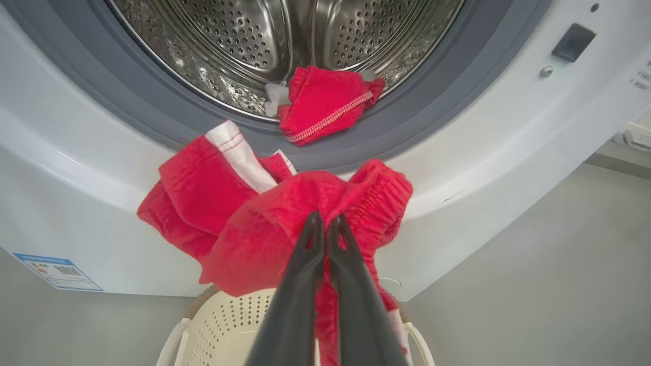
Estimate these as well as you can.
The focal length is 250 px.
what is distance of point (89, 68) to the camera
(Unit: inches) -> Around 6.4 inches.
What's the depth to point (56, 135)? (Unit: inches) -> Around 6.9 inches.
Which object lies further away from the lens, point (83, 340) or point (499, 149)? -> Point (83, 340).
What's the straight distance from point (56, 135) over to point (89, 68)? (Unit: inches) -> Around 2.4 inches.
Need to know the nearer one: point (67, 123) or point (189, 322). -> Point (67, 123).
